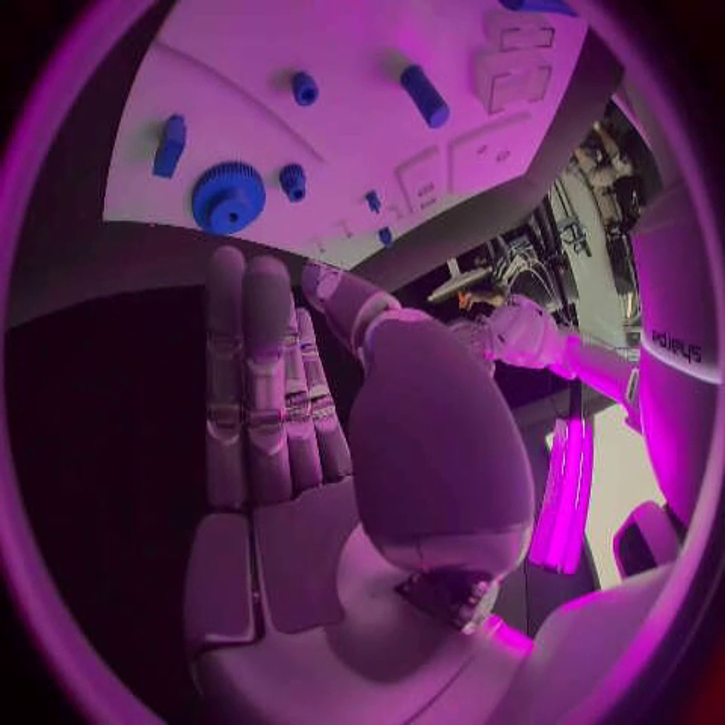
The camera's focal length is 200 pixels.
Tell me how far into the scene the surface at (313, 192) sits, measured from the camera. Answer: About 175 mm
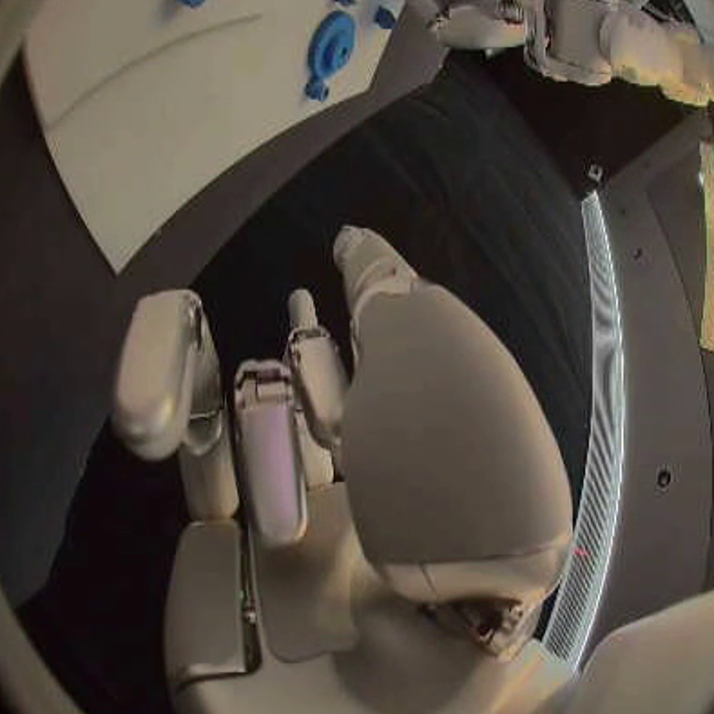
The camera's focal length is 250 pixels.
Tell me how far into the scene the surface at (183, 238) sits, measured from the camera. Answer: About 195 mm
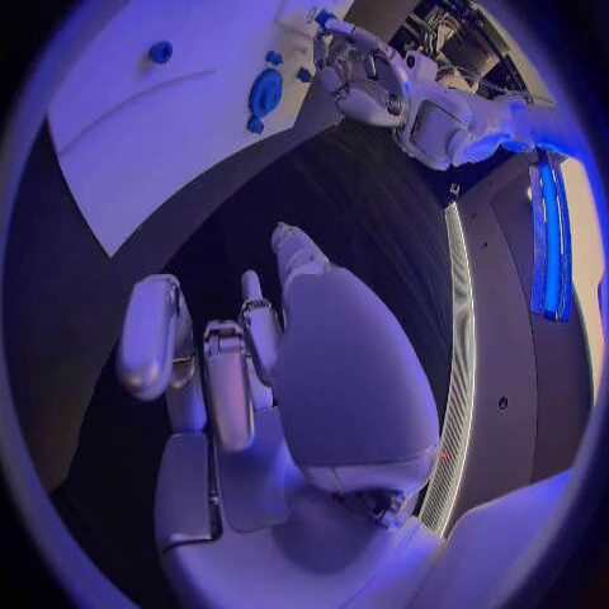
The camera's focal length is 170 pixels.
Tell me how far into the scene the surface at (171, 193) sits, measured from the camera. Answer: About 155 mm
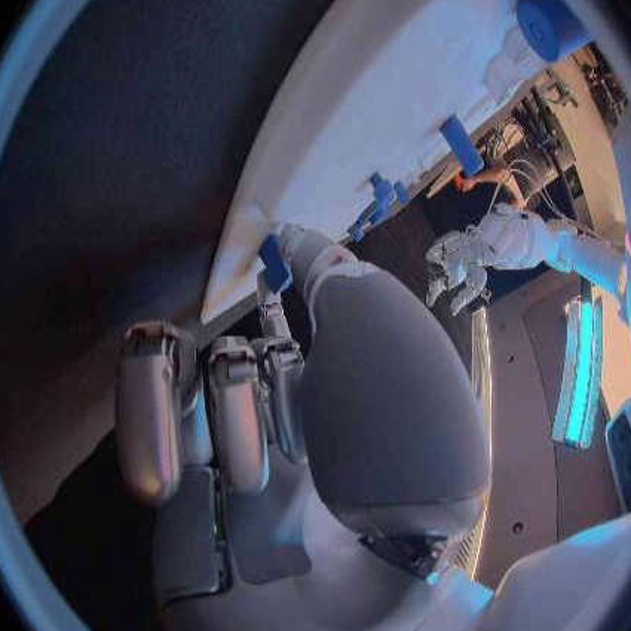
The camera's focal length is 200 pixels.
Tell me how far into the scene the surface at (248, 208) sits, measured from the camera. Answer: About 76 mm
